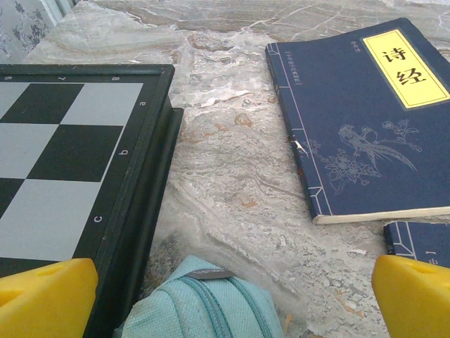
Determine if the end effector, advanced 9 in along its pointing direction, would still be short of the navy booklet @ (363, 94).
Nope.

Do we move right or left to line up with the navy booklet @ (363, 94)?
Right.

What lateral offset do the fingertips have to make up to be aligned with the bag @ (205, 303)?
Left by 0.4 in.

vertical distance from gripper axis to the navy booklet @ (363, 94) (gripper frame)?
Up by 1.3 in.

